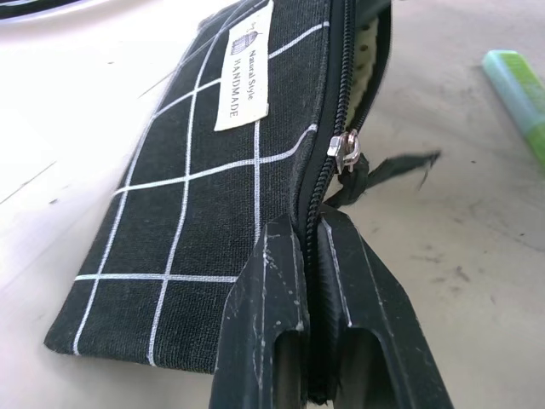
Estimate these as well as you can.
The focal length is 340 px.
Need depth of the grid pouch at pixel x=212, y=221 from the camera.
12.6cm.

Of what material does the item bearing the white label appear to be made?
Woven fabric

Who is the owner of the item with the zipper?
The photo does not show who owns it.

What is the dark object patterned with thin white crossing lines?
A zippered pouch

